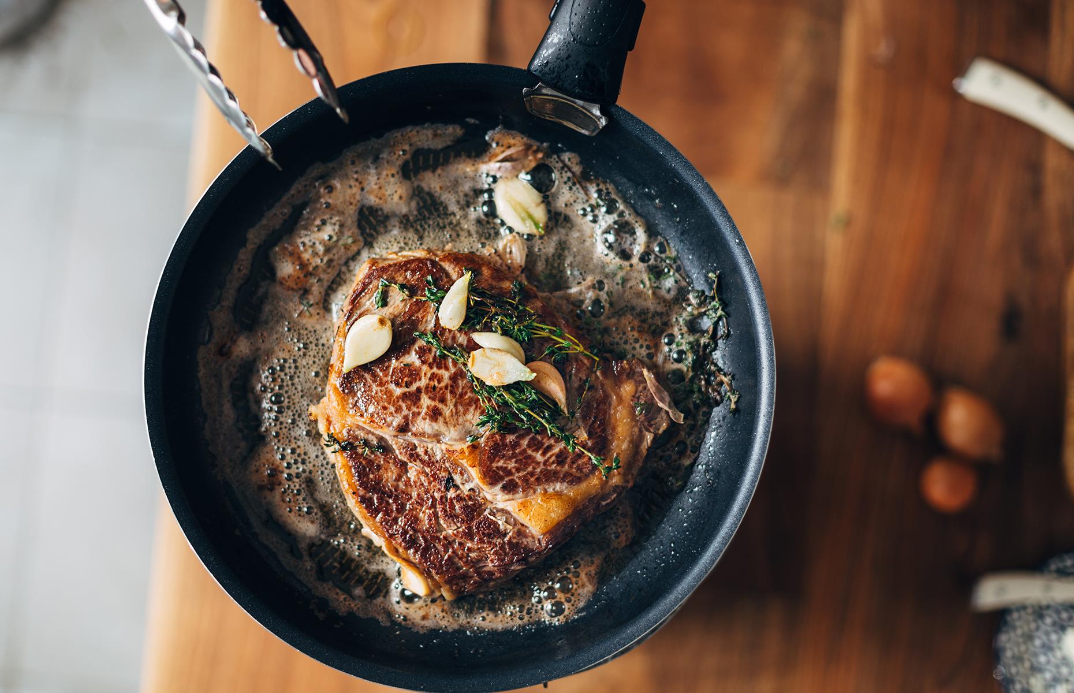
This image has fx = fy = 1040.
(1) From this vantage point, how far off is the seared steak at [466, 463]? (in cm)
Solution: The seared steak at [466, 463] sits about 47 cm away.
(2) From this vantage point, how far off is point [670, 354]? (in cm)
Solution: Point [670, 354] sits about 51 cm away.
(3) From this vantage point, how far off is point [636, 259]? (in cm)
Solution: Point [636, 259] sits about 51 cm away.
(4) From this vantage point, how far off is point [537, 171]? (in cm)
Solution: Point [537, 171] sits about 51 cm away.
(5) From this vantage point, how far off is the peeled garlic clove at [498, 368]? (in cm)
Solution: The peeled garlic clove at [498, 368] sits about 45 cm away.
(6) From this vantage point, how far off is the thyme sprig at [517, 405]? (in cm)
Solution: The thyme sprig at [517, 405] sits about 46 cm away.
